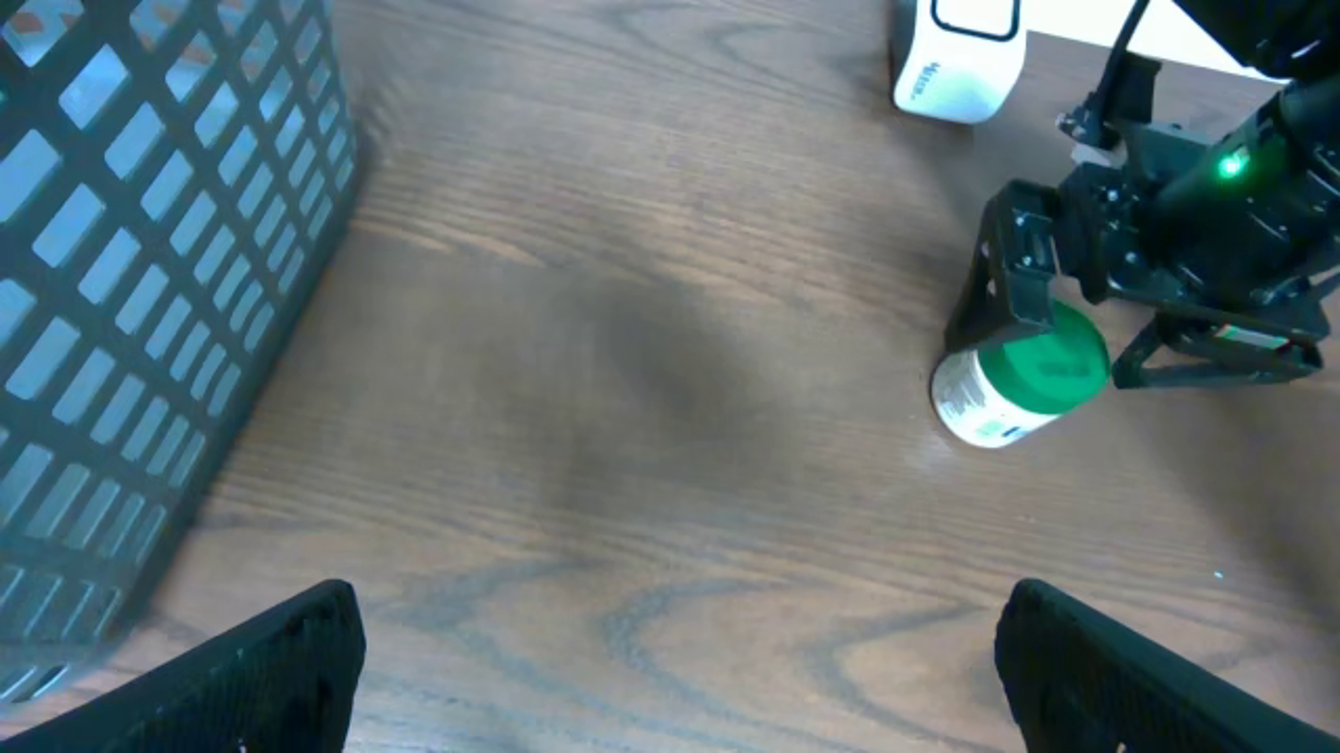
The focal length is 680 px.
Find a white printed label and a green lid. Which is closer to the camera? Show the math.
White printed label: at (989, 421), depth ≈ 39.5 cm
Green lid: at (1043, 369), depth ≈ 35.3 cm
Depths: 35.3 < 39.5
Answer: green lid
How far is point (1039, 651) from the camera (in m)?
0.086
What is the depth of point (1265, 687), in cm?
39.9
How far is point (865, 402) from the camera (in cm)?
43.6
